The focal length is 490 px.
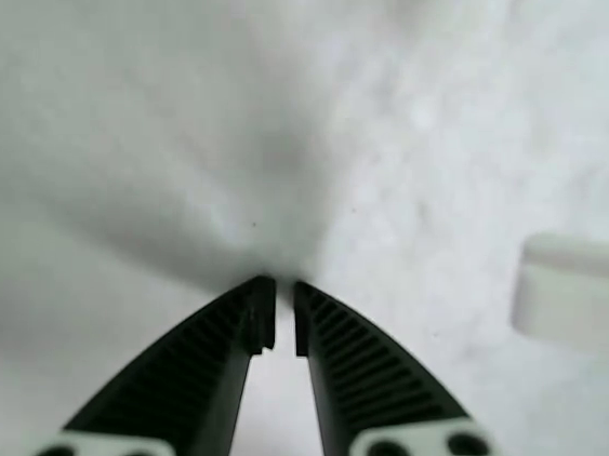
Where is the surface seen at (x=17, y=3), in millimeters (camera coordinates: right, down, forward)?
(-46, -36, 78)

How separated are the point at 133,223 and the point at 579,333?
0.388 feet

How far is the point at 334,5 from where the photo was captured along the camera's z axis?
0.081 metres

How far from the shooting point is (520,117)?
0.095m

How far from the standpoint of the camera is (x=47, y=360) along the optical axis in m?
0.129

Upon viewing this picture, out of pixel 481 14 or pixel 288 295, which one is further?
pixel 288 295

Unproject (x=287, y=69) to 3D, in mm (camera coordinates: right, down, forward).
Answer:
(-3, -28, 87)

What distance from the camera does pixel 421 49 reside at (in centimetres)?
8.6

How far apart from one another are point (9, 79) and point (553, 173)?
0.106 metres

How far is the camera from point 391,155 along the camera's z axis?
0.098m

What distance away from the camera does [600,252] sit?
0.117 m

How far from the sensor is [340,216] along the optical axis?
0.107 m

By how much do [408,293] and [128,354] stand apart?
0.075m

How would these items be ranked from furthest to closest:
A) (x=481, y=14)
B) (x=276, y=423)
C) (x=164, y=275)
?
(x=276, y=423) → (x=164, y=275) → (x=481, y=14)

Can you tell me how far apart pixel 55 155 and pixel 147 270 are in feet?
0.107

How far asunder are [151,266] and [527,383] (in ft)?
0.368

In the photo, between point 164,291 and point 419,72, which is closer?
point 419,72

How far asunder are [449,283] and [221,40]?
0.077 meters

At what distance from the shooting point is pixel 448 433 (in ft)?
0.252

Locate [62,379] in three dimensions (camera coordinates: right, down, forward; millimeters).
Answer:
(-66, 41, 134)

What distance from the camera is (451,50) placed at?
86 mm

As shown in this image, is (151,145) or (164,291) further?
(164,291)

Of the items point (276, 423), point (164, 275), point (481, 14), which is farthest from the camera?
point (276, 423)
